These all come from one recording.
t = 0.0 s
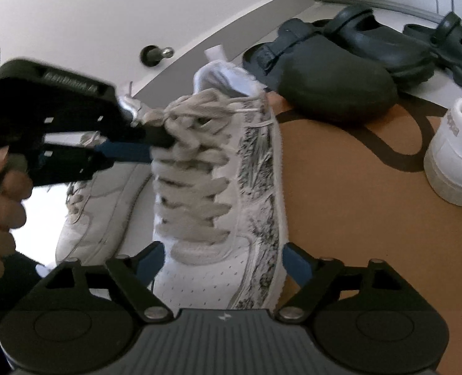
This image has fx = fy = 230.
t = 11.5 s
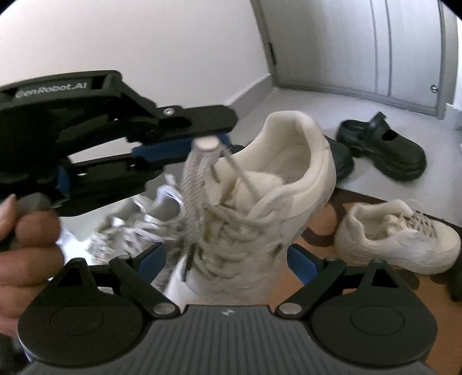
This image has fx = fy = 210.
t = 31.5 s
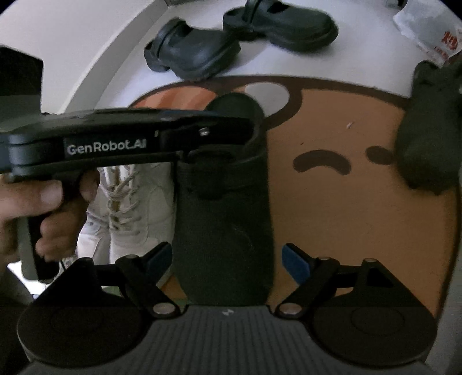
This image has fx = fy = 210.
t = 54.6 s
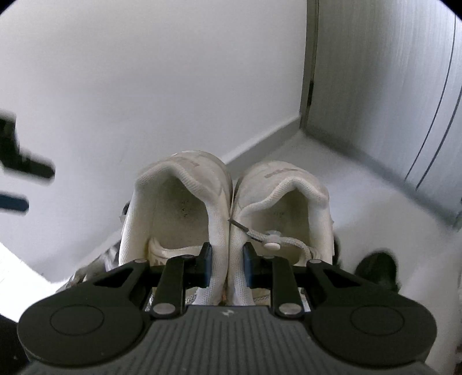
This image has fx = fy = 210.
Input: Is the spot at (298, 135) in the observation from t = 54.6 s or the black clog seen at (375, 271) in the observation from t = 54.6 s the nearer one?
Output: the black clog seen at (375, 271) in the observation from t = 54.6 s
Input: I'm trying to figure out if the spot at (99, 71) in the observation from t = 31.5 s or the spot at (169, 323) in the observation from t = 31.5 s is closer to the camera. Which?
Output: the spot at (169, 323) in the observation from t = 31.5 s
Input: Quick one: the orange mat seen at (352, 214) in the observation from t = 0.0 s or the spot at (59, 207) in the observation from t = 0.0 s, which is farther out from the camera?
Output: the spot at (59, 207) in the observation from t = 0.0 s
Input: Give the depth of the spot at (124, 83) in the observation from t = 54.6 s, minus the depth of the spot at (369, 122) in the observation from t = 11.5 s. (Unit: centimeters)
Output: -11.2 centimeters
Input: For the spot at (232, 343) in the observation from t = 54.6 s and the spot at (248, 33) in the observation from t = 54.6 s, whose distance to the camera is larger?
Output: the spot at (248, 33) in the observation from t = 54.6 s
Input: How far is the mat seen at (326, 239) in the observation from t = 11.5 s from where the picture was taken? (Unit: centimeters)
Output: 35.1 centimeters
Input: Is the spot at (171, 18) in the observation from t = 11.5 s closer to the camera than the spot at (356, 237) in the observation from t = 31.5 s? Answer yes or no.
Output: no
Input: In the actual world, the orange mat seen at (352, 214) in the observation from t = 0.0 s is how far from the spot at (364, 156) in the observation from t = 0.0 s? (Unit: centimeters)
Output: 7.3 centimeters
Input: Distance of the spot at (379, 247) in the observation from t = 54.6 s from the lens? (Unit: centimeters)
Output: 43.1 centimeters
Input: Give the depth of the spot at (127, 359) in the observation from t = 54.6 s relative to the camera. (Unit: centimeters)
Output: 3.4 centimeters
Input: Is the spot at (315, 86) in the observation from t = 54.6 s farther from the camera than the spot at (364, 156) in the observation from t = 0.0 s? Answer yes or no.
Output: yes
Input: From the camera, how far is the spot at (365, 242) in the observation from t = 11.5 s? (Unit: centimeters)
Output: 25.8 centimeters
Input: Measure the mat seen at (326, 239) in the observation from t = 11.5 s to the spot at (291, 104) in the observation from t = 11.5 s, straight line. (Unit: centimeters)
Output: 55.2 centimeters
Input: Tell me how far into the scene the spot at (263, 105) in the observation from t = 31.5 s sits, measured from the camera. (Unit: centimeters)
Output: 30.4 centimeters
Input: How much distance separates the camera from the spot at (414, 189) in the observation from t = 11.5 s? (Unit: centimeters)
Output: 35.6 centimeters
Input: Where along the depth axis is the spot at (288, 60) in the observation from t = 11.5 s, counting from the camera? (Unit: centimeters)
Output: 72.2 centimeters
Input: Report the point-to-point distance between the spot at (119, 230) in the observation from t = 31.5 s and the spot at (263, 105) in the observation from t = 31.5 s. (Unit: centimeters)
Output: 26.5 centimeters
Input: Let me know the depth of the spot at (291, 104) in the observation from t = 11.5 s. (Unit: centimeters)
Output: 71.5 centimeters
